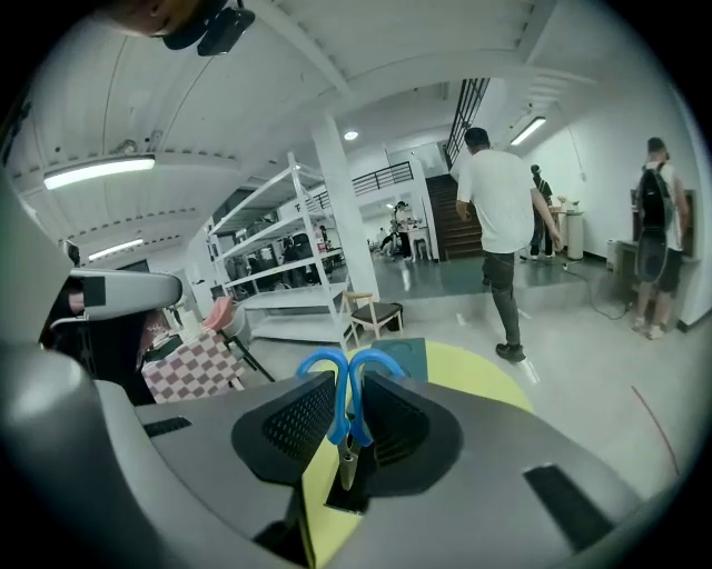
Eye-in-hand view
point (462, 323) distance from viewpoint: 156.4 centimeters
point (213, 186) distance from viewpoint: 206.7 centimeters
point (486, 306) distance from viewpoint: 149.9 centimeters
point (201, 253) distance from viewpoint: 392.8 centimeters
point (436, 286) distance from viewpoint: 198.0 centimeters
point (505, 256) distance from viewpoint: 89.0 centimeters
